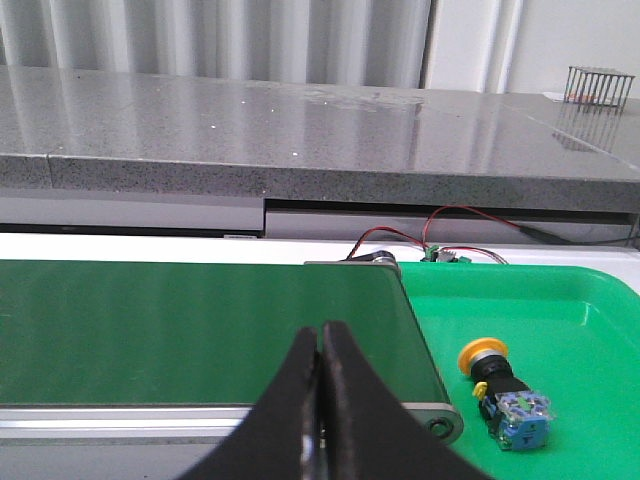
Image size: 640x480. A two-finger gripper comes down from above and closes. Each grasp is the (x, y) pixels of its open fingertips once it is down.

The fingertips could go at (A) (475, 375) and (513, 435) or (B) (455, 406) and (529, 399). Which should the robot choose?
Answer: B

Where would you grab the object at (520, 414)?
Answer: [[454, 362], [527, 456]]

